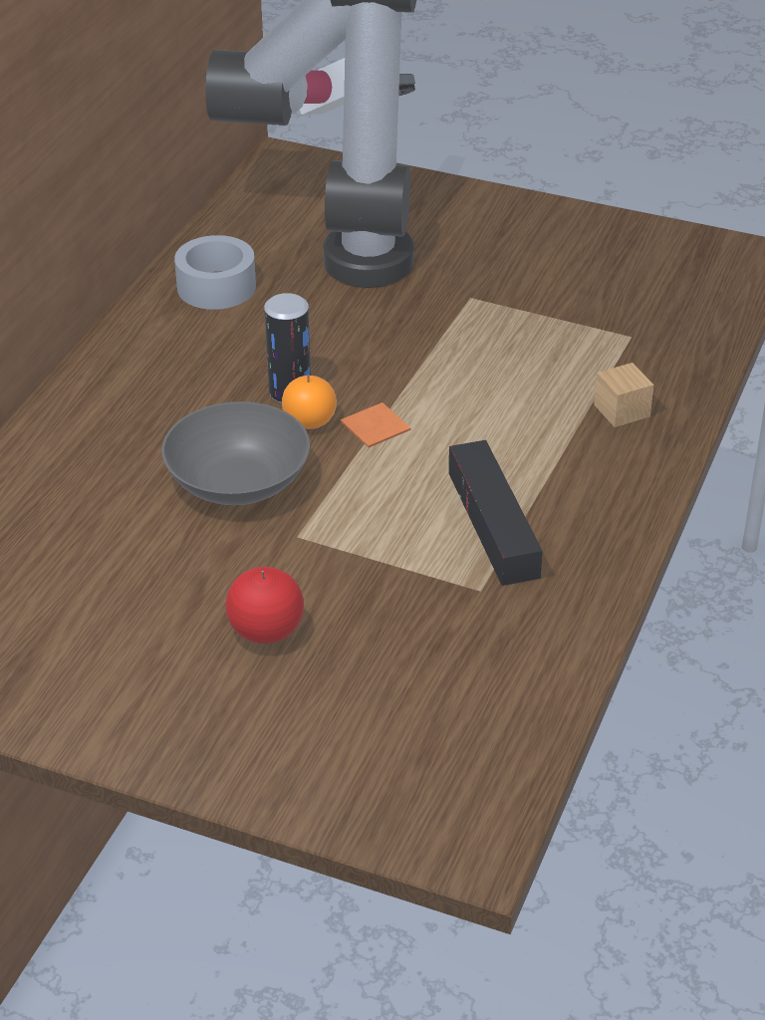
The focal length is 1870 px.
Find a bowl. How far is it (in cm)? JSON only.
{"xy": [236, 451], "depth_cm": 223.2}
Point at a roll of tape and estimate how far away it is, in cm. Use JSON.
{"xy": [221, 261], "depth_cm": 252.9}
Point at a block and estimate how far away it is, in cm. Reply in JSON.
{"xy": [624, 394], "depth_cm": 224.6}
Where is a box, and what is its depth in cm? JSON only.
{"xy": [495, 513], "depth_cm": 208.8}
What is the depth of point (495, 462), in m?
2.156
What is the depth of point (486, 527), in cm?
207.9
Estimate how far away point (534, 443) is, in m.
2.251
